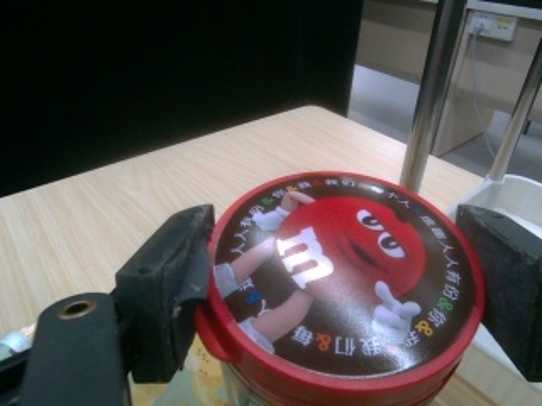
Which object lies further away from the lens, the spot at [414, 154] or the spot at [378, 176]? the spot at [378, 176]
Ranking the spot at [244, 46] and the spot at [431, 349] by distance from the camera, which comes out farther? the spot at [244, 46]
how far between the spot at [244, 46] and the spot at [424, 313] approx. 123.3 centimetres
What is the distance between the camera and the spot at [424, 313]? approx. 7.2 centimetres
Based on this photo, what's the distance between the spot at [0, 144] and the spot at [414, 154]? approx. 81.7 centimetres
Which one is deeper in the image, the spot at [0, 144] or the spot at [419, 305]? the spot at [0, 144]
